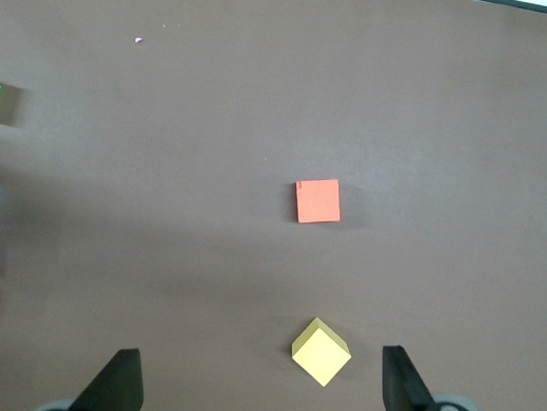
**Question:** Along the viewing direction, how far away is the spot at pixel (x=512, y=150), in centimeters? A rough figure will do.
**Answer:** The spot at pixel (x=512, y=150) is at a depth of 63 centimeters.

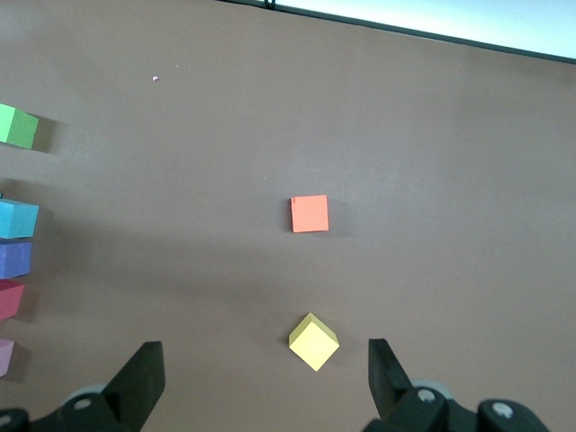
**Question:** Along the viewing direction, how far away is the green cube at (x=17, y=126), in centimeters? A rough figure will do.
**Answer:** The green cube at (x=17, y=126) is at a depth of 59 centimeters.

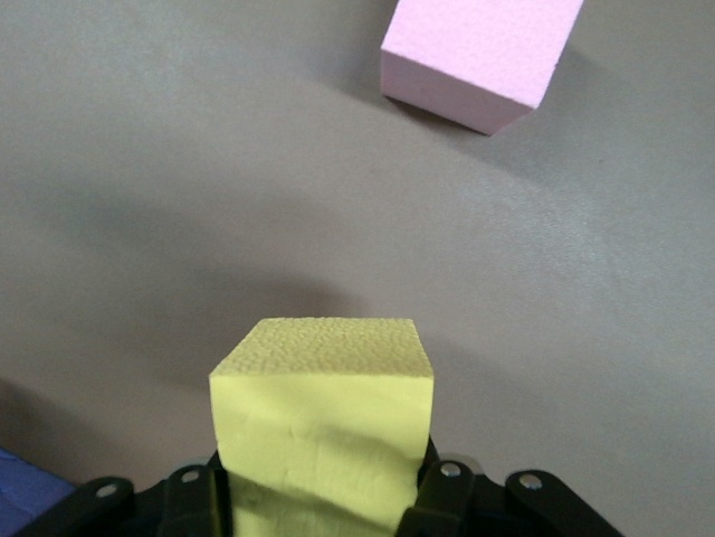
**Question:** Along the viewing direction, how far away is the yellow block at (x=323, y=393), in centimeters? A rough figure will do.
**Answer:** The yellow block at (x=323, y=393) is at a depth of 11 centimeters.

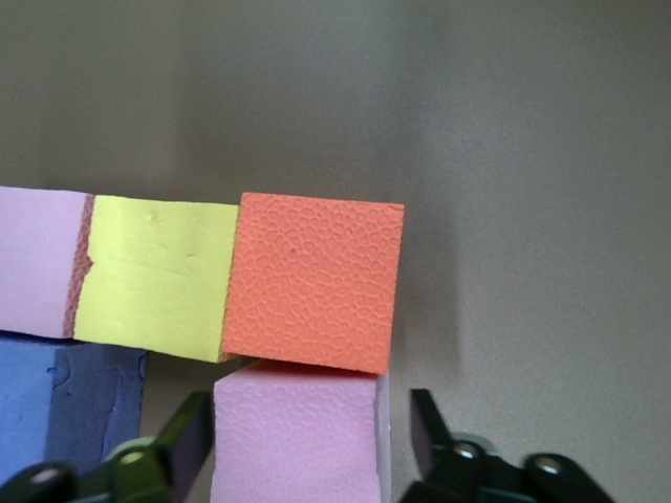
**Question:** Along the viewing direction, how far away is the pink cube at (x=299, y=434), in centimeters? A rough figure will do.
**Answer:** The pink cube at (x=299, y=434) is at a depth of 13 centimeters.

